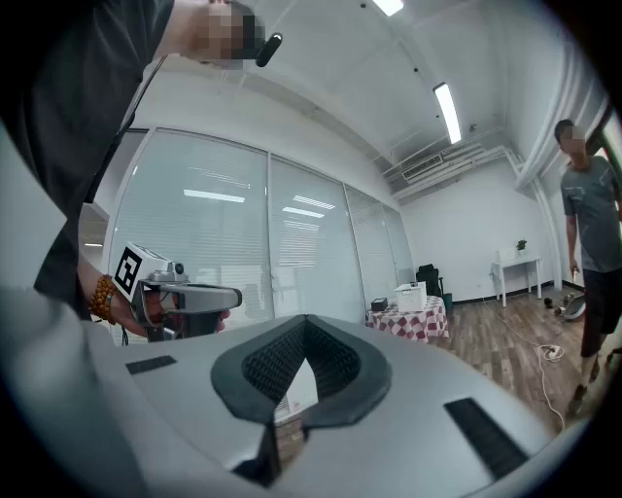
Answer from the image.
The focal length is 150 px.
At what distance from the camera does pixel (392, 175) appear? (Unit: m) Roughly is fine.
Close to 3.18 metres.
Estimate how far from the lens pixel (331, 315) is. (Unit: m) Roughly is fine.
Depth: 1.34 metres.
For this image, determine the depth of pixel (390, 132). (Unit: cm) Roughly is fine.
The camera is 219 centimetres from pixel (390, 132).
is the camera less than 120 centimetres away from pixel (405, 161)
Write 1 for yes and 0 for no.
0
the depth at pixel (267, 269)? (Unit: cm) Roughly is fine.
I'd estimate 110 centimetres.
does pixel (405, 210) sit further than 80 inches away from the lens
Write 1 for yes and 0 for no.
1
